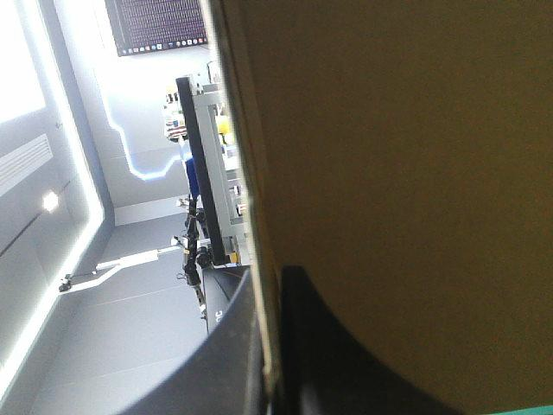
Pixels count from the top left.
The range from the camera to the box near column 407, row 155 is 5.1 in.
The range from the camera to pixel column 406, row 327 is 5.6 in.
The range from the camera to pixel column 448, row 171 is 5.1 in.
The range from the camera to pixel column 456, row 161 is 5.1 in.
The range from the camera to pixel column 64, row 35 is 160.2 in.
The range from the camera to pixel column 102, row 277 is 80.8 in.
